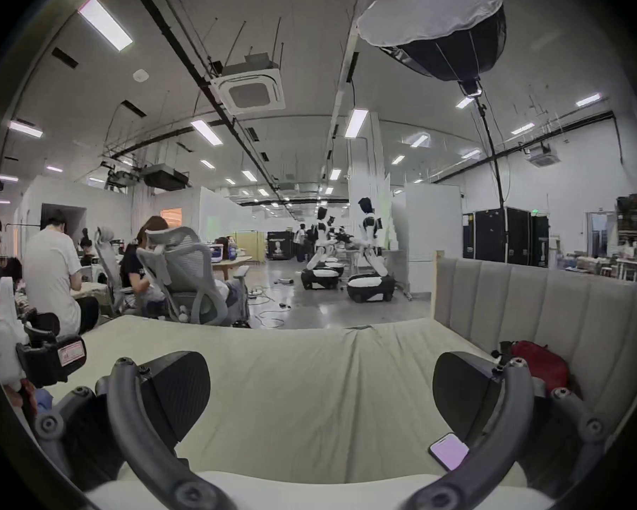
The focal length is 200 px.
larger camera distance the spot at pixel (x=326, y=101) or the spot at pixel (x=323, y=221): spot at pixel (x=326, y=101)
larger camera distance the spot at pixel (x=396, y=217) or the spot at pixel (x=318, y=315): spot at pixel (x=396, y=217)
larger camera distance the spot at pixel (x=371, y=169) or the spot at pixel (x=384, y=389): spot at pixel (x=371, y=169)
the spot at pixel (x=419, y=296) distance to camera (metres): 2.9
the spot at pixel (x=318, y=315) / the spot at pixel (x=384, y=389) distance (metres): 1.9
